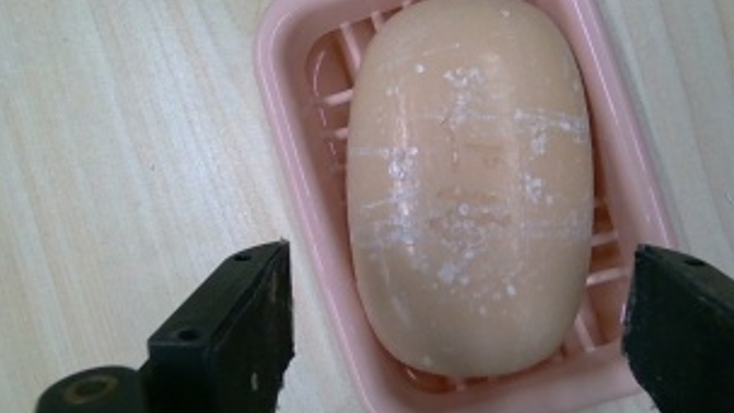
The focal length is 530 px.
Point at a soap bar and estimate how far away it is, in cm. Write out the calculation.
Location: (469, 184)
Edges: (346, 185), (592, 185)
Size in the image = 592 - 346 = 246 px
Physical size ≈ 5.6 cm
Depth = focal length * physical size / size in the image = 530 * 5.6 / 246 = 12.1 cm
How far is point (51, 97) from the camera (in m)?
0.170
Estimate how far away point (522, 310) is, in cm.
11.5
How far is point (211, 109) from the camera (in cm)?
16.5
